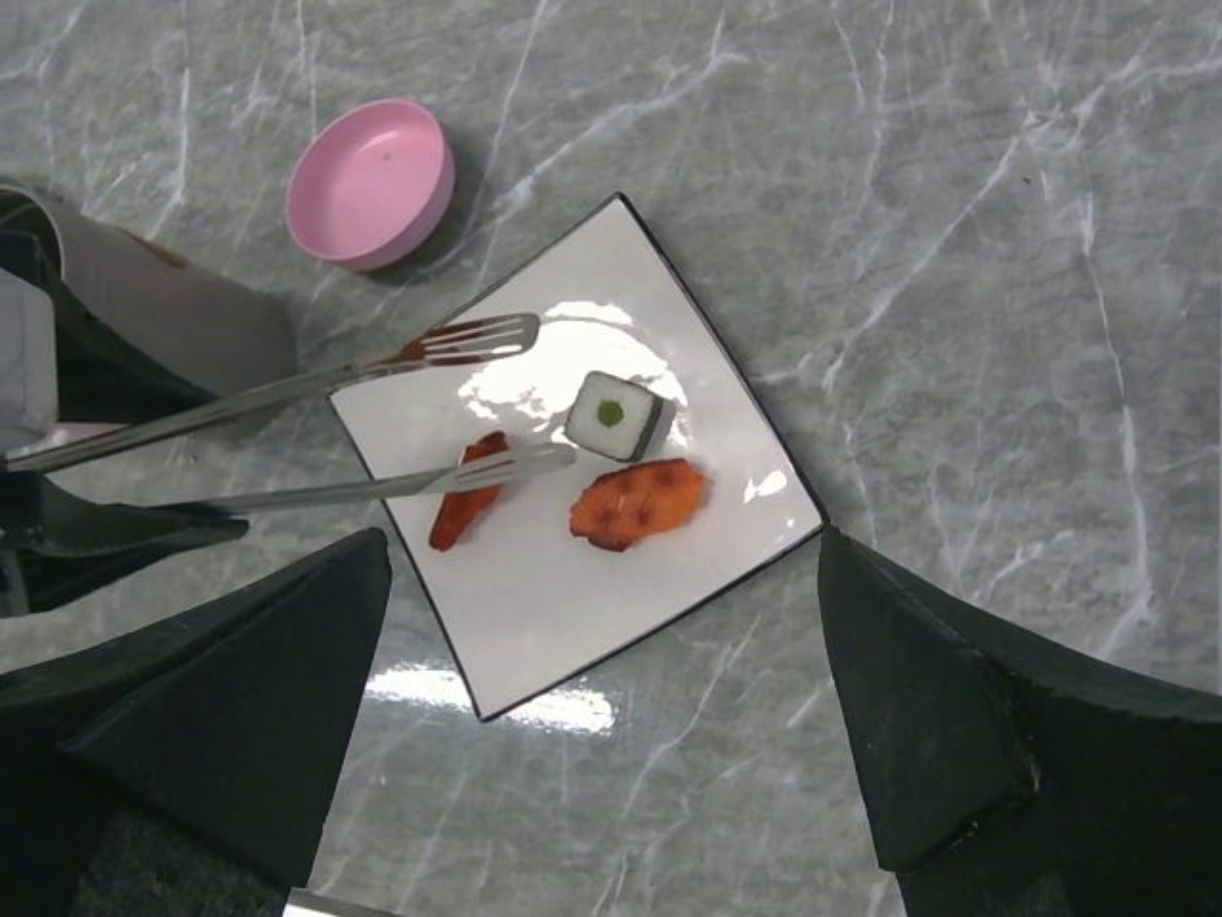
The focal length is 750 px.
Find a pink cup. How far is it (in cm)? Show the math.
Location: (371, 186)
Edges: (307, 251), (436, 123)
Apparent size = sqrt((436 - 307)^2 + (251 - 123)^2) = 182 px
Actual size ≈ 11.1 cm
Depth = focal length * actual size / apparent size = 750 * 11.1 / 182 = 45.7 cm
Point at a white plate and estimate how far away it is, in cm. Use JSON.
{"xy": [531, 602], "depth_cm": 41.2}
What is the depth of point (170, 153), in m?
0.53
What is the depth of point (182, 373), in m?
0.41
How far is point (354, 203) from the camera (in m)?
0.48
